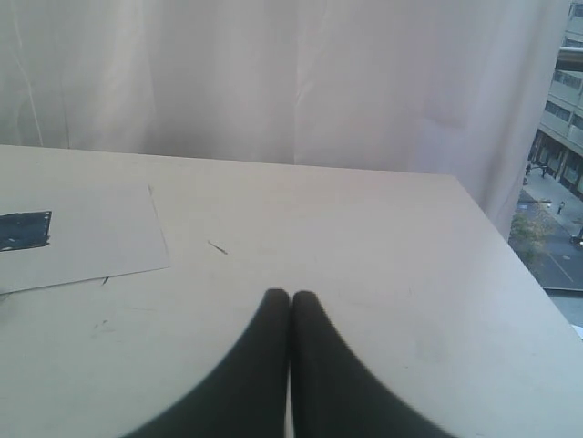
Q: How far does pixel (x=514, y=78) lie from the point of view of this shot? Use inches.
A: 26.6 in.
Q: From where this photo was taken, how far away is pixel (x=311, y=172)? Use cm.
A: 72.0 cm.
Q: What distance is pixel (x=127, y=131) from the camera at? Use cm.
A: 76.2 cm.
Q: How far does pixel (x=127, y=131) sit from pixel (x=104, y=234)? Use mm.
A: 286 mm.
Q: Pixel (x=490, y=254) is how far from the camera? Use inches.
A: 20.1 in.
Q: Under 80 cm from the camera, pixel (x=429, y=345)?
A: Yes.
